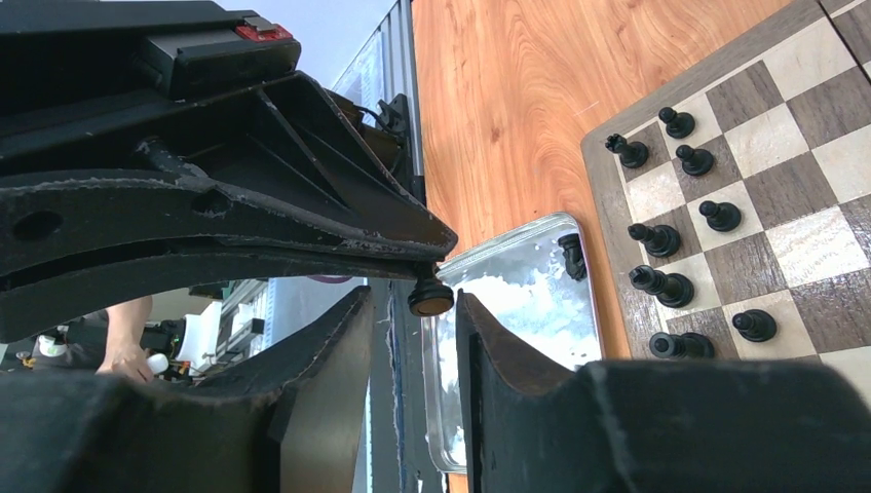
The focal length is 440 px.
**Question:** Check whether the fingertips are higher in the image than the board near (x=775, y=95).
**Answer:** nope

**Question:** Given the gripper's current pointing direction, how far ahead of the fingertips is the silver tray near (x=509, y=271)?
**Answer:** 14.2 centimeters

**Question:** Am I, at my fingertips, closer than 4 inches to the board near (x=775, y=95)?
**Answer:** nope

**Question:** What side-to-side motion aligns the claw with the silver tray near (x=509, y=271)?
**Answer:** right 7.3 centimeters

